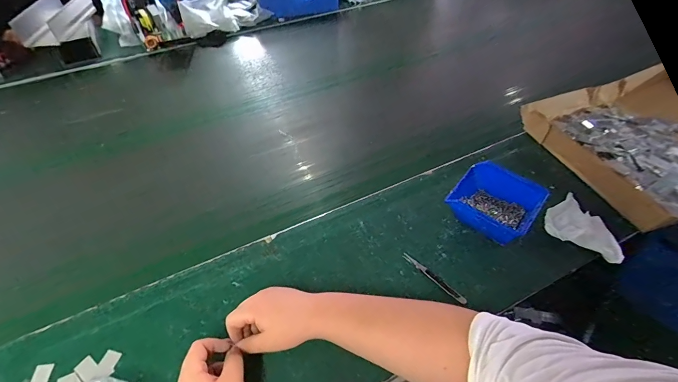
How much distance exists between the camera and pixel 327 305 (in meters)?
0.448

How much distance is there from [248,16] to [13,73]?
2.279ft

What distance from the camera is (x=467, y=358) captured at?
1.335 ft

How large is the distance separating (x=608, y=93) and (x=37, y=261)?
1.615 m

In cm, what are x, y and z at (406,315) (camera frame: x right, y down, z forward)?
(8.4, 15.6, 43.3)

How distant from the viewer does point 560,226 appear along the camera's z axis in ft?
1.964

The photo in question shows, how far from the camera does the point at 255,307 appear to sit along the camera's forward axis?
1.468 feet

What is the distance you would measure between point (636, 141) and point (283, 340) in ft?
2.549

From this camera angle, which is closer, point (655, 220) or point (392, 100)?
point (655, 220)

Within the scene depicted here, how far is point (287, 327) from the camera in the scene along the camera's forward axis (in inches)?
17.54

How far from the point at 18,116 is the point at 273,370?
1.113 metres

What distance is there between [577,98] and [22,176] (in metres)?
1.527

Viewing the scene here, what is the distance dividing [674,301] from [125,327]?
2.762 ft

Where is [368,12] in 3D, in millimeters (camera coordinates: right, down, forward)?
(108, -645, 1251)

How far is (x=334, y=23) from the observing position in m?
1.307

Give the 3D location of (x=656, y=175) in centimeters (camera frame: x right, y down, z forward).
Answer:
(58.2, -2.8, 63.4)

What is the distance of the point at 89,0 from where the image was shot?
3.514ft

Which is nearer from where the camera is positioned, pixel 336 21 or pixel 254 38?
pixel 254 38

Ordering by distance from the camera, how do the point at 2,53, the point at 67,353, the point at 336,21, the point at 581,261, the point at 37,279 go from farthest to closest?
1. the point at 336,21
2. the point at 37,279
3. the point at 2,53
4. the point at 581,261
5. the point at 67,353

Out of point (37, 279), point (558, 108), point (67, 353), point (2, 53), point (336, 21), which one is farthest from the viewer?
point (336, 21)

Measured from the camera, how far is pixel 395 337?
42.8 cm

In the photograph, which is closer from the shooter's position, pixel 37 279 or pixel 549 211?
pixel 549 211

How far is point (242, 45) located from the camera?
1.185 meters
